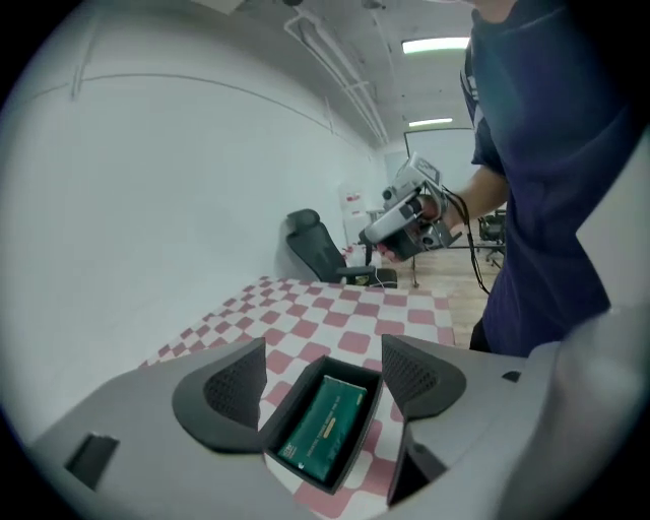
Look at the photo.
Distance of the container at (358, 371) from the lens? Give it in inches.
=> 9.6 inches
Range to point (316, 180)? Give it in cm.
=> 154.5 centimeters
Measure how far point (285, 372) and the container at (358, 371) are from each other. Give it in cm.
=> 21.5 centimeters
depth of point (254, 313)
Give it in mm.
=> 618 millimeters
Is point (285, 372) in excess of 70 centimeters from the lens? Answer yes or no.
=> no
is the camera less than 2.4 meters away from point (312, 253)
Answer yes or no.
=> yes
